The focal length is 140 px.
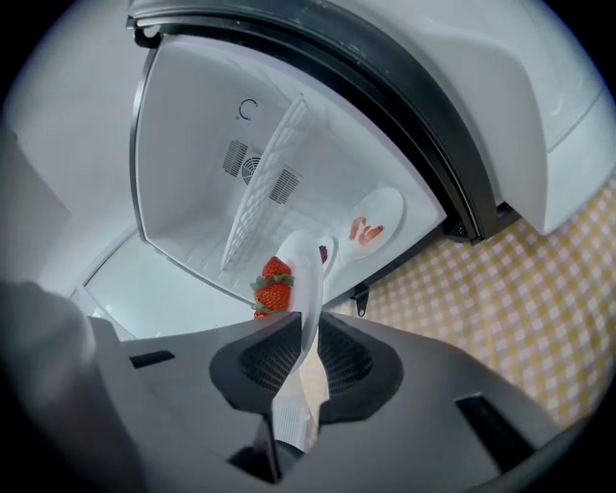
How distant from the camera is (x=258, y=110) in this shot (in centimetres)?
24.0

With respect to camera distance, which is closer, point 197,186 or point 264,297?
point 264,297

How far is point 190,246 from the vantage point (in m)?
0.288

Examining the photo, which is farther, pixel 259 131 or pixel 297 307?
pixel 259 131

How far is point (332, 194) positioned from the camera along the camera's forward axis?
0.349 metres

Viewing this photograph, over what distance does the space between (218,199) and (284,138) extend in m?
0.318

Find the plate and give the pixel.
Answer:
(309,280)

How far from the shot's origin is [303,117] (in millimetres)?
168

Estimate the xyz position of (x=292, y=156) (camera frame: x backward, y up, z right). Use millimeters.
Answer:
(-306, 194, -39)

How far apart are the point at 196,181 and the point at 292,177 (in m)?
0.242

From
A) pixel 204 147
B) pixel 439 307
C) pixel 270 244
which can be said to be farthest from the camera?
pixel 270 244

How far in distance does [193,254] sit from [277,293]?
269mm

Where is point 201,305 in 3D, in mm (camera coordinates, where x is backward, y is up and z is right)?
(-1088, -591, -979)

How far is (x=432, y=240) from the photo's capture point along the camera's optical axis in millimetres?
187

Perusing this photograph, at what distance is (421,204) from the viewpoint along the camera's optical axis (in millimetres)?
170

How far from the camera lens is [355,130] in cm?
13.3

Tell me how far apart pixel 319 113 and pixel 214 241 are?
0.357 metres

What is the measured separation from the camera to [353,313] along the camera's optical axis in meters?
0.268
